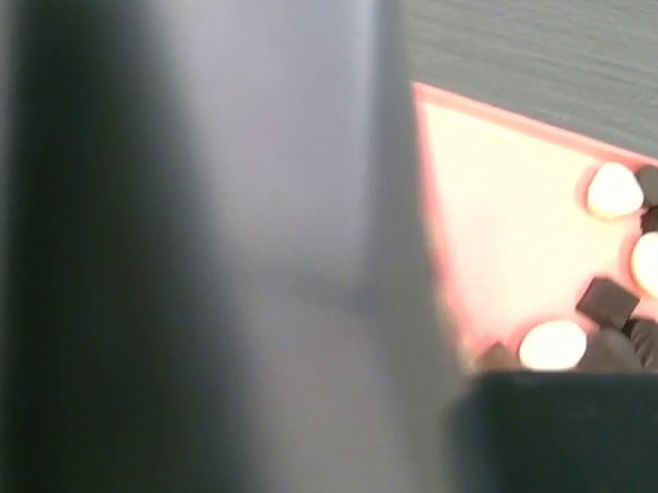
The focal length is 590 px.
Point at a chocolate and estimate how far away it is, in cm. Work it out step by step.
Pixel: (607, 302)
Edges: (595, 323), (619, 285)
Apparent size = sqrt((619 - 595)^2 + (323 - 285)^2) = 45 px
Real size: about 2.7 cm
Distance = focal length * real size / apparent size = 590 * 2.7 / 45 = 35.4 cm
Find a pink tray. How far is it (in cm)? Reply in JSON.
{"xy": [520, 245], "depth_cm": 37.3}
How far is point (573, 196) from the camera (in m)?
0.381
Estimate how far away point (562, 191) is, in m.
0.382
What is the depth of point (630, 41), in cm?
42.2
